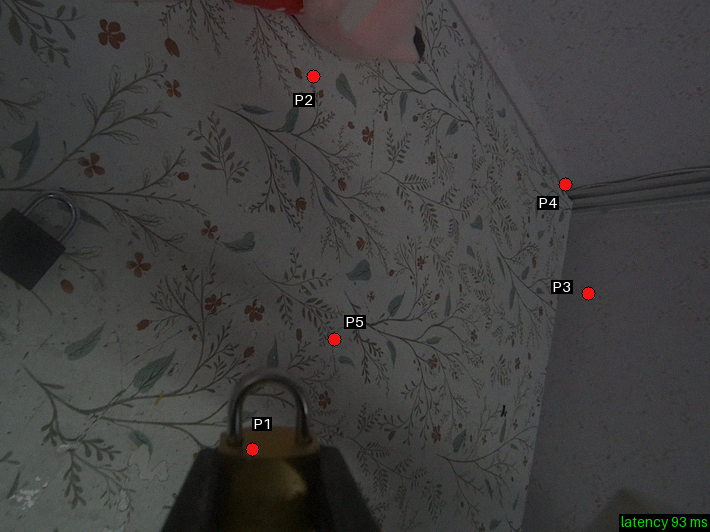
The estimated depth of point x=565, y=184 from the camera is 79.4 cm.
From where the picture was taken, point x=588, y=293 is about 73.4 cm away.
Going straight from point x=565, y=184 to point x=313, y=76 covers 63.3 cm.
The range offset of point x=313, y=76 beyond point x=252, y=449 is 23.5 cm.
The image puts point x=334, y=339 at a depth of 33.1 cm.
